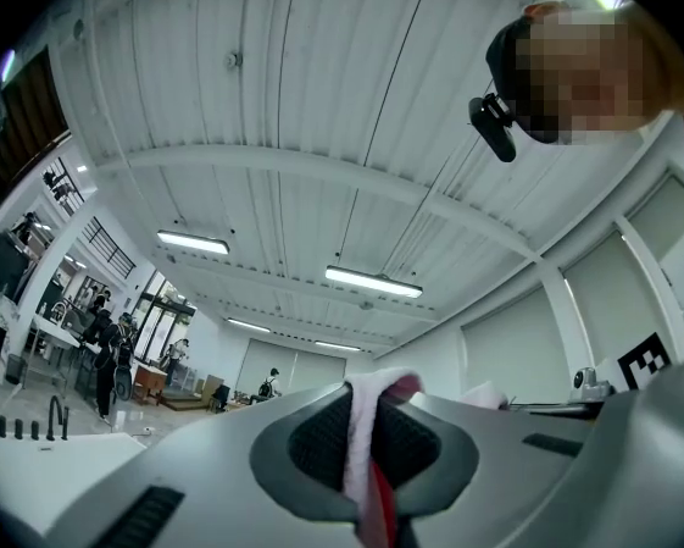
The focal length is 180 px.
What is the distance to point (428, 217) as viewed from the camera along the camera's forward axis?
1.70 metres

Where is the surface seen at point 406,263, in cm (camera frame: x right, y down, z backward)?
(82.0, -14.8, -226.4)

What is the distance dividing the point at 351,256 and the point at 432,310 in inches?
74.60

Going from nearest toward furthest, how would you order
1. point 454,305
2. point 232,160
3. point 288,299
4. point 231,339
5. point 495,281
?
point 232,160 → point 495,281 → point 454,305 → point 288,299 → point 231,339

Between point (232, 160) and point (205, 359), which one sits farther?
point (205, 359)

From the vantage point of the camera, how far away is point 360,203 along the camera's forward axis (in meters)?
1.74

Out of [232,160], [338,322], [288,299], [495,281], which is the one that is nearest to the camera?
[232,160]

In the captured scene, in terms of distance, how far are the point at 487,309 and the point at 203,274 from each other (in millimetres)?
5176

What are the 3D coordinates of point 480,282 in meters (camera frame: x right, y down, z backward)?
(1.941, 0.089, -2.184)

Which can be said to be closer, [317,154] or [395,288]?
[317,154]

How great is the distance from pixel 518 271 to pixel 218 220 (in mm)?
3967

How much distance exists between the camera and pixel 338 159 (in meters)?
1.43

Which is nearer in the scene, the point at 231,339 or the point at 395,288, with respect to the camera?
the point at 395,288

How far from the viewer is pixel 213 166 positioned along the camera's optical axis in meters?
1.58

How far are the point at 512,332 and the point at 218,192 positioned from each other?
4014 millimetres

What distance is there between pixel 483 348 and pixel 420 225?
2.13 m

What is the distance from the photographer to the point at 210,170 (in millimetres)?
1616

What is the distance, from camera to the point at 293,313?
415.8cm

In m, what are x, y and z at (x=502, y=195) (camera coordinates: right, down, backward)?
(1.452, -0.758, -1.290)

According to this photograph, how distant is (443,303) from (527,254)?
1.60 meters

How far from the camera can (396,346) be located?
4343mm

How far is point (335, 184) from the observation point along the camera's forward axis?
1.63 metres

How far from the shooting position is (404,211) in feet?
5.61
